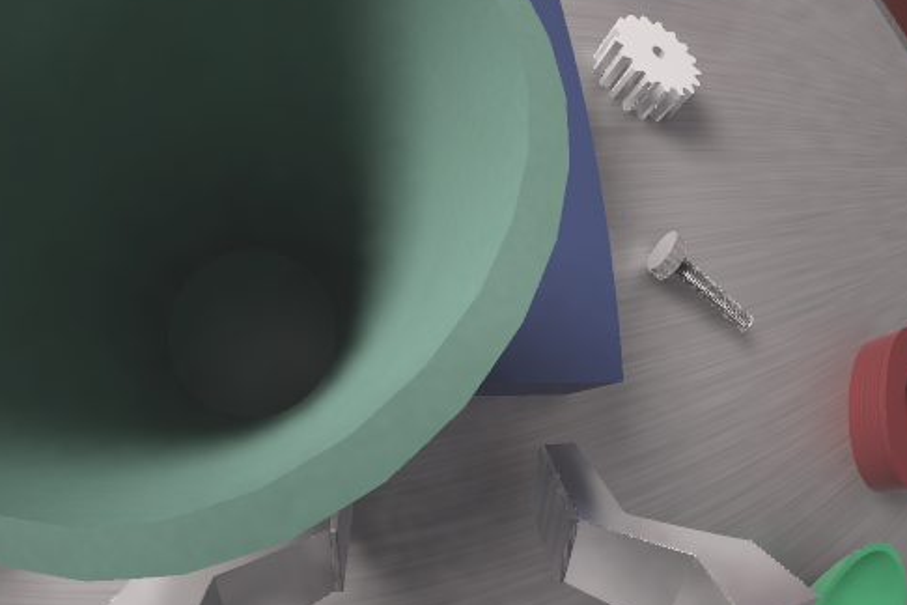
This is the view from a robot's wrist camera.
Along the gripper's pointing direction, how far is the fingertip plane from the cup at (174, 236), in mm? 8
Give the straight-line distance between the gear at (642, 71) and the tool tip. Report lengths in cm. 14.0
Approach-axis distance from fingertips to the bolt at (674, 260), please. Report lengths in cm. 3.5
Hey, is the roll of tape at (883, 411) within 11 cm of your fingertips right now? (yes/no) No
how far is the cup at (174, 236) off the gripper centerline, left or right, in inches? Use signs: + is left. +2.3
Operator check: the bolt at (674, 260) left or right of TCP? right
